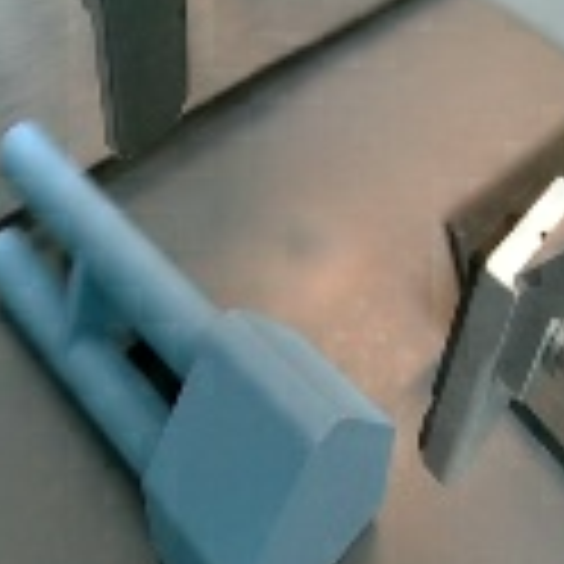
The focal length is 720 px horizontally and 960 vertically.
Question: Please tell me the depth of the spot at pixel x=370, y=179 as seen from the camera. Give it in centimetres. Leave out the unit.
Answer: 32.2

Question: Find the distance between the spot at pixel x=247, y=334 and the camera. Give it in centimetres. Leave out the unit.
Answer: 19.1

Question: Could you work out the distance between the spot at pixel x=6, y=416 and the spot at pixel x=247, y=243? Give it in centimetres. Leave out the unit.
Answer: 10.9

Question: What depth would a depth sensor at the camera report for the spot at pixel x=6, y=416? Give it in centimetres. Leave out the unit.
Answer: 24.3

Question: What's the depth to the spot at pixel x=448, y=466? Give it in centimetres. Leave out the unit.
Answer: 13.1

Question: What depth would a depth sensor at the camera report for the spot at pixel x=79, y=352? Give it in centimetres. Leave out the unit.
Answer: 23.3

